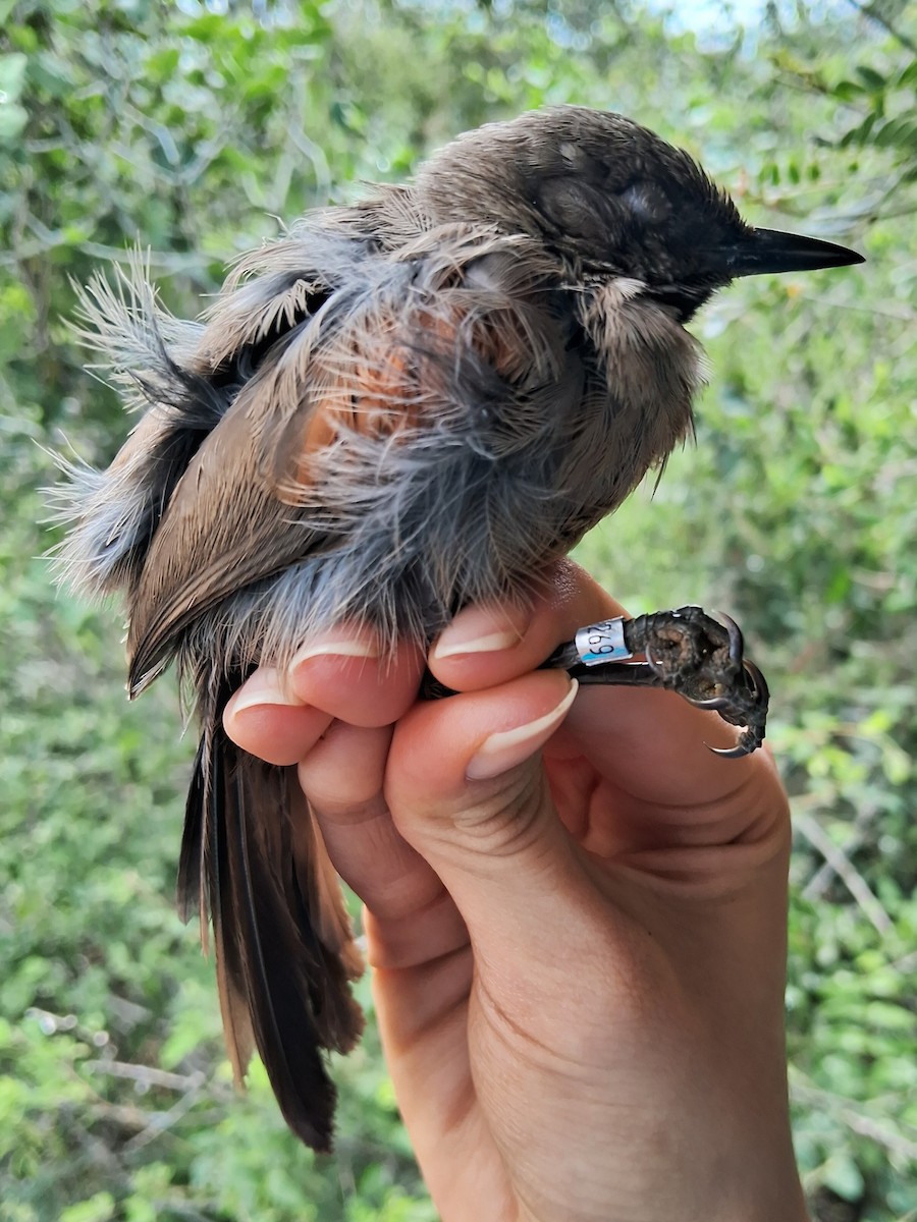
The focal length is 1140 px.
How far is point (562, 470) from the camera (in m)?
0.132
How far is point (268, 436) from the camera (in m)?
0.133
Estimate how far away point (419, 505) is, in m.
0.133
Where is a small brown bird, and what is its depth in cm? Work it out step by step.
Pixel: (386, 473)
Edges: (181, 905), (585, 114)
Span in the image = √((585 − 181)² + (905 − 114)²) = 888 px
True span ≈ 11.0 cm
Distance from the camera = focal length × true span / span in the image = 1140 × 11.0 / 888 = 14.1 cm
